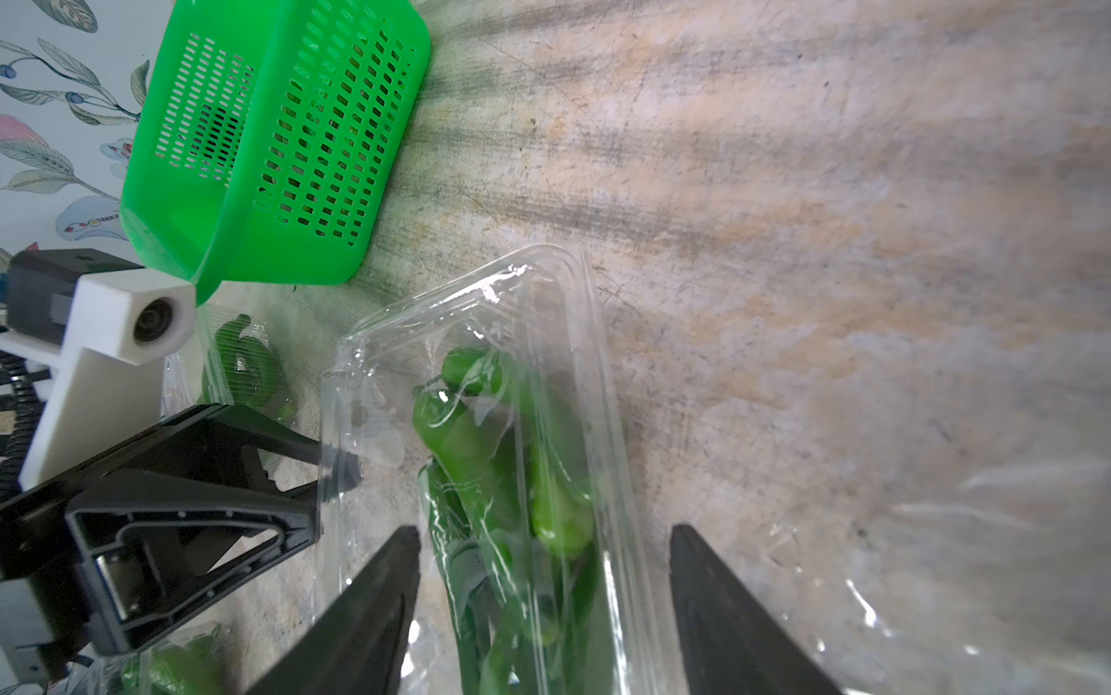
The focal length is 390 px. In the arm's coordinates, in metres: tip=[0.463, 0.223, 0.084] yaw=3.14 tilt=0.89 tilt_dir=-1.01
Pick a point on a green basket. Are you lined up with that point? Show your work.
Green basket: at (275, 112)
Spot straight below the gripper: (645, 511)
Error right in the image ~ -0.159 m
Error up in the image ~ 0.183 m
Image right, in the arm's axes = (cos(yaw), sin(yaw)) = (cos(3.14), sin(3.14)) = (-1.000, 0.002)
Image up, in the arm's axes = (-sin(yaw), cos(yaw)) = (-0.002, -1.000)
Move = error right * image right + error up * image up = -0.159 * (-1.000, 0.002) + 0.183 * (-0.002, -1.000) = (0.159, -0.183) m
New position = tip + move = (0.463, 0.223) + (0.159, -0.183) = (0.622, 0.040) m
Distance to move = sqrt(0.159**2 + (-0.183)**2) = 0.242 m
Lined up (within 0.02 m)? 0.242 >= 0.02, so no
